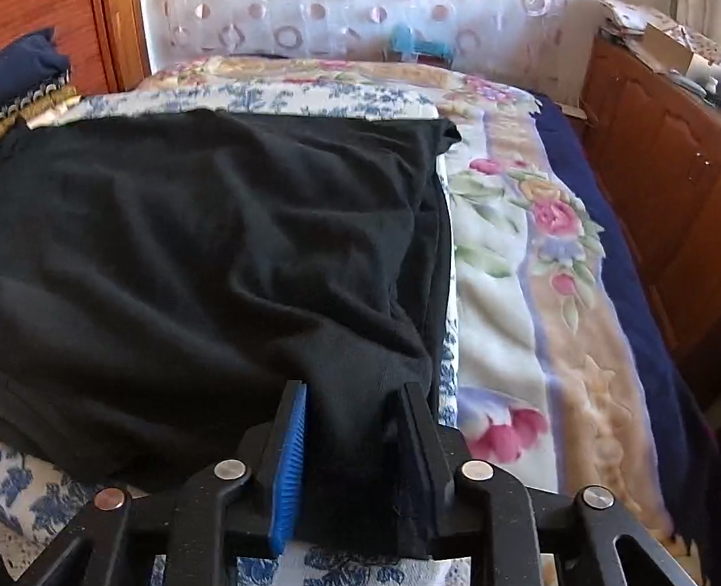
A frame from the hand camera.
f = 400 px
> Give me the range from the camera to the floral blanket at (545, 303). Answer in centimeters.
56.2 cm
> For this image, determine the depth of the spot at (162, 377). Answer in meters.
0.148 m
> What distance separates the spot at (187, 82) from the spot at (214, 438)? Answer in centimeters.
130.8 cm
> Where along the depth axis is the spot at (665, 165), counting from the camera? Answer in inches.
41.3 in
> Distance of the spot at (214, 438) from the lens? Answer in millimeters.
139 mm
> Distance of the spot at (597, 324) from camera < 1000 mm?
yes
